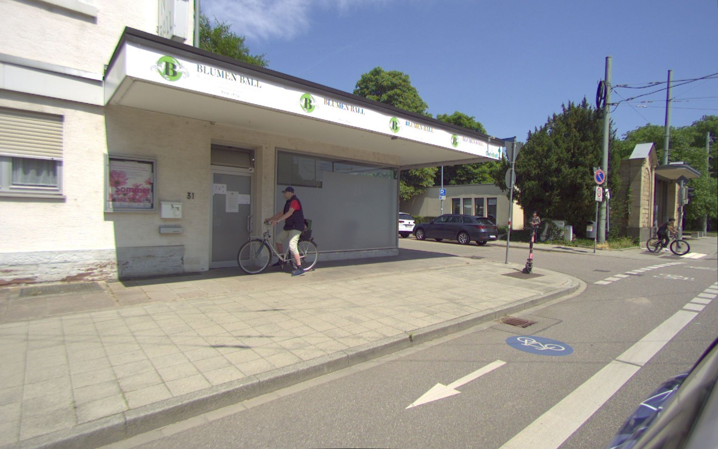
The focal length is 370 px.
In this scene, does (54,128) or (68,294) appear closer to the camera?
(68,294)

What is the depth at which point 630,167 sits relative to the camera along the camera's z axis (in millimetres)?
19384

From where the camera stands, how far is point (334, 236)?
10.0m

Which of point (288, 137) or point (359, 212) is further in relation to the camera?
point (359, 212)

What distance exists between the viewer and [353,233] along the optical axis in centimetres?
1045

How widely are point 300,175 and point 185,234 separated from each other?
3.04 m

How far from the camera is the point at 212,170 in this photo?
8.12 metres

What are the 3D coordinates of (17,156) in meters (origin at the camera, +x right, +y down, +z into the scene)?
(-5.36, -0.98, 5.91)

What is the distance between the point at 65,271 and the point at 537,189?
18718 millimetres

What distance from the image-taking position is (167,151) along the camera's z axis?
728 cm

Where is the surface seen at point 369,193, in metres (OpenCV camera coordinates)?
(0.45, -0.75, 10.82)

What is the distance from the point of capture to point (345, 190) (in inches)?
402

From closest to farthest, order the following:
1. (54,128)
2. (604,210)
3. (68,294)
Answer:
(68,294) → (54,128) → (604,210)

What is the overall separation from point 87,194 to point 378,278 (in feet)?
18.3

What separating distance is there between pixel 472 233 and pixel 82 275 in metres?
15.1

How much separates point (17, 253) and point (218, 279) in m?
3.06

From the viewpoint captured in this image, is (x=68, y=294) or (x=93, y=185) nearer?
(x=68, y=294)

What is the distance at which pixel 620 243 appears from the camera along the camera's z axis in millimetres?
17857

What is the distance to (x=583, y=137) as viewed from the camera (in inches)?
755

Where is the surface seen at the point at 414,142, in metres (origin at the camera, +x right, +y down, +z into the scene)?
(1.57, -1.94, 9.65)

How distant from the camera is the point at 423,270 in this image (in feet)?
29.7

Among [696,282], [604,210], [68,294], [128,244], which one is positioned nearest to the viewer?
[68,294]

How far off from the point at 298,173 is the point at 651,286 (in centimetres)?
843
